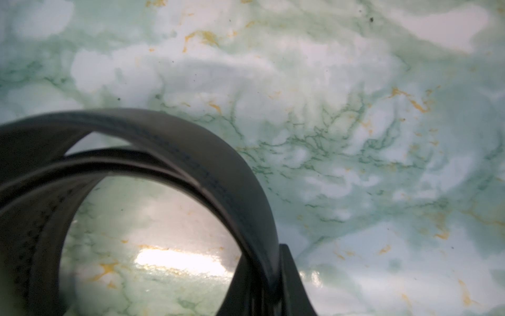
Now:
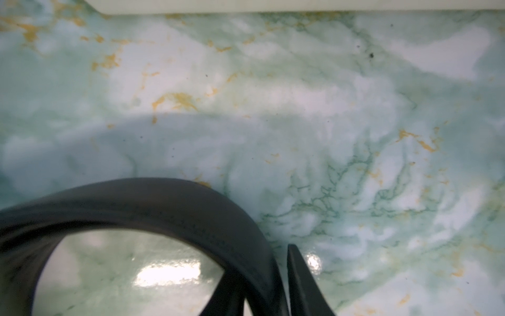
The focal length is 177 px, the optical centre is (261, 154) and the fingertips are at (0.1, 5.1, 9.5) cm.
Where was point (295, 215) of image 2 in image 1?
[288, 148]
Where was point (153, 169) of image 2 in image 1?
[177, 89]
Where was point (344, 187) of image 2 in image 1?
[336, 130]
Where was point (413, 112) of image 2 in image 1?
[407, 73]
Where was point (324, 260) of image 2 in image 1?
[310, 193]
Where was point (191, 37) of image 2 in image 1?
out of view
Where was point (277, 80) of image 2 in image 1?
[287, 31]
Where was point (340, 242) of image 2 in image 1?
[327, 180]
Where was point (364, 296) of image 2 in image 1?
[344, 237]
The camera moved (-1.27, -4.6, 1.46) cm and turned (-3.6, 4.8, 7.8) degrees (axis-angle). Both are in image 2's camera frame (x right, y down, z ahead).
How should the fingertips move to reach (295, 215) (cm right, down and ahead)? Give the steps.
Match in image 1: (288, 148)
Lens distortion: small
Corrected for the turn = (288, 148) rotated by (3.6, -4.8, -7.8) degrees = (271, 134)
Shift in y = 134 - 215 = -81 px
Pixels from centre = 134 - 154 = -20 px
Depth = (focal length × move down - pixels from centre × move ahead) / shift = (177 × (-4.6) - (-20) × 1.46) / (-81) = (-814.2 - (-29.2)) / (-81) = -785 / (-81) = 9.7 cm
Right of the camera ≈ 1.8 cm
Down from the camera ≈ 3.1 cm
From the fingertips = (right, down, depth) - fingertips = (1.8, 3.1, 9.7) - (0.1, 5.1, 9.5) = (1.7, -2.0, 0.2) cm
Is that point where the fingertips would close? maybe
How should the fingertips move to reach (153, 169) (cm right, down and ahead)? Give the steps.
Match in image 1: (177, 89)
Lens distortion: small
Corrected for the turn = (177, 89) rotated by (3.6, -4.8, -7.8) degrees = (146, 87)
Shift in y = 87 - 169 = -82 px
Pixels from centre = 87 - 154 = -67 px
Depth = (focal length × move down - pixels from centre × move ahead) / shift = (177 × (-4.6) - (-67) × 1.46) / (-82) = (-814.2 - (-97.82)) / (-82) = -716.38 / (-82) = 8.7 cm
Right of the camera = (x - centre x) × depth / focal length = (153 - 261) × 8.7 / 177 = -5.3 cm
Down from the camera = (y - centre y) × depth / focal length = (169 - 154) × 8.7 / 177 = 0.7 cm
From the fingertips = (right, down, depth) - fingertips = (-5.3, 0.7, 8.7) - (0.1, 5.1, 9.5) = (-5.4, -4.4, -0.8) cm
Is that point where the fingertips would close? no
